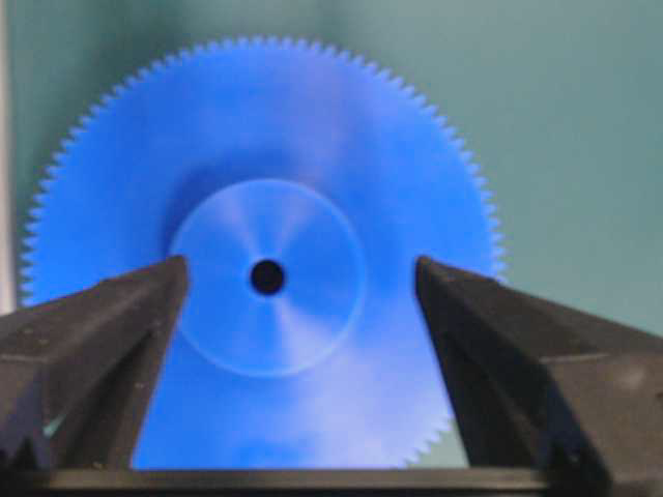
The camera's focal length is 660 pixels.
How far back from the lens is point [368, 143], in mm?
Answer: Roughly 211 millimetres.
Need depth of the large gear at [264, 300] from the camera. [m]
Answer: Maybe 0.202 metres.
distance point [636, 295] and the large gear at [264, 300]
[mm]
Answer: 127 millimetres
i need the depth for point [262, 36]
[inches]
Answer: Depth: 8.6 inches.
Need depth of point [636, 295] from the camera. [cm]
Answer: Point [636, 295] sits about 22.4 centimetres away.
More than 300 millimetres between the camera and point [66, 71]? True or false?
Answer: false
